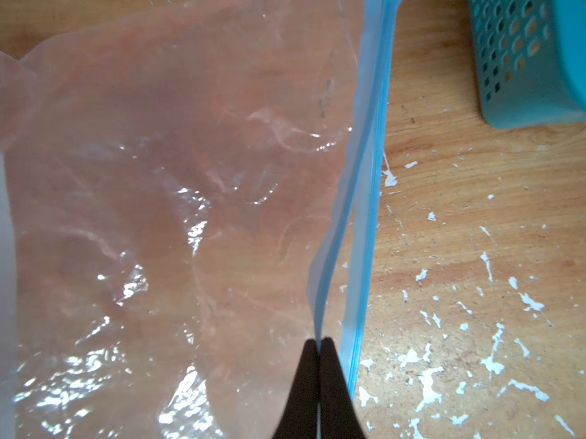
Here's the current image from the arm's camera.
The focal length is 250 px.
deeper object, point <177, 41> vs point <500, 226> ... point <177, 41>
point <265, 343> depth value ... 0.21 metres
distance between point <500, 226> and point <302, 142> ... 0.17 metres
point <236, 140> distance from lens ... 0.21 metres
point <359, 295> distance to camera ... 0.20 metres
